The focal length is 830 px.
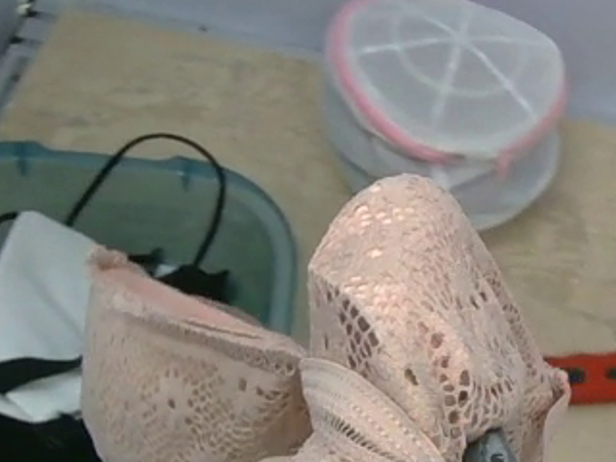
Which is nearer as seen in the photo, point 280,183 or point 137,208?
point 137,208

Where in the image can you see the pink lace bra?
[332,349]

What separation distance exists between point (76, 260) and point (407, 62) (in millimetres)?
237

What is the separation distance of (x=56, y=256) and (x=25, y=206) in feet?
0.176

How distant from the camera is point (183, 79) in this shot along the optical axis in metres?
0.699

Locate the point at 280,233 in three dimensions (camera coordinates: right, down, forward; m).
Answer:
(-0.015, 0.002, 0.524)

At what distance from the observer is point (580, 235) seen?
24.07 inches

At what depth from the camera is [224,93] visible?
69.1 cm

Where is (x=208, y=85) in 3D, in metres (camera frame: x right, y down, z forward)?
(-0.073, -0.113, 0.696)

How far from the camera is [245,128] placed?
2.208 feet

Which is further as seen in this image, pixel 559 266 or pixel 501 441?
pixel 559 266

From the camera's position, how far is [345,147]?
571mm

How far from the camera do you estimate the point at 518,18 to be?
638 millimetres

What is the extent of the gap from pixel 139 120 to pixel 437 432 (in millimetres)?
592

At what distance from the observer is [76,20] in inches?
29.00

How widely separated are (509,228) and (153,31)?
13.03 inches

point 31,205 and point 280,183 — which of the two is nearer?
point 31,205

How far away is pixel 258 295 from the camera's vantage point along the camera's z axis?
530 millimetres
